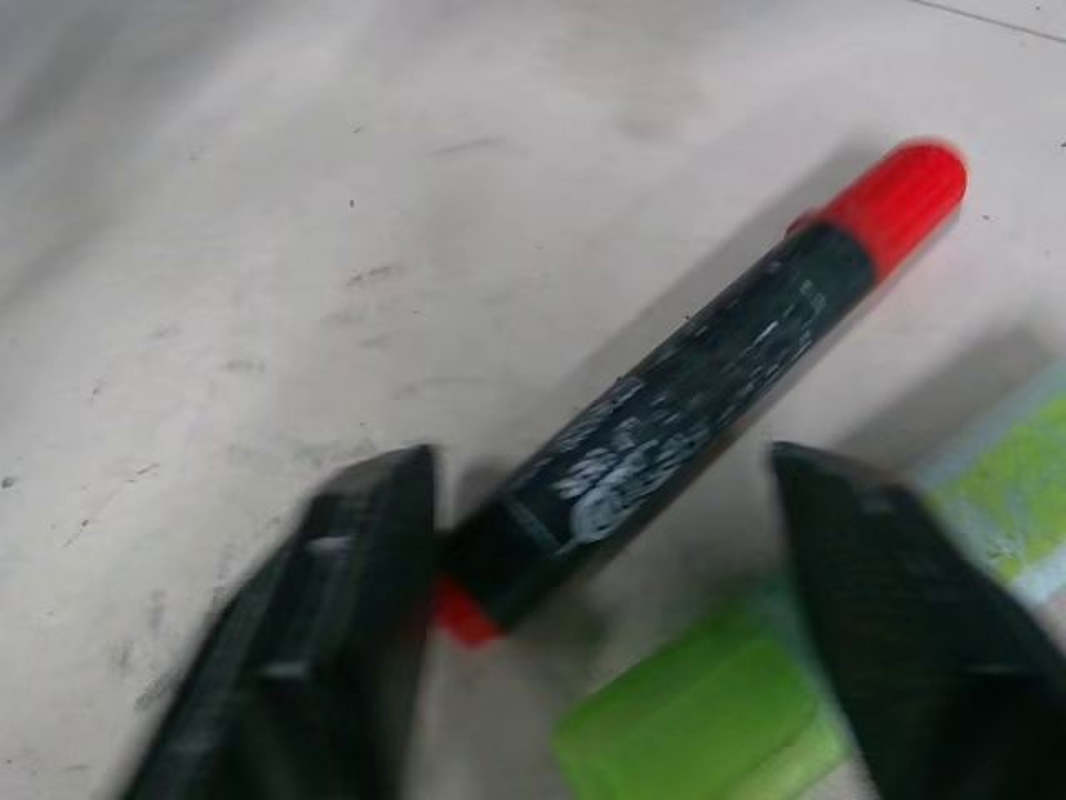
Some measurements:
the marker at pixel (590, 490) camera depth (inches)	3.9
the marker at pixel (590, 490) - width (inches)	0.7
